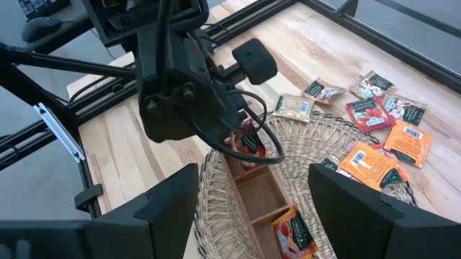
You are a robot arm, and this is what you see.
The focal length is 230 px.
<question>Is it true that the orange sachet located at column 408, row 141 is anywhere but the left half of the image?</question>
<answer>yes</answer>
<question>Where should a highlight box go to cover the orange sachet located at column 408, row 141, left or right?</question>
<answer>right</answer>
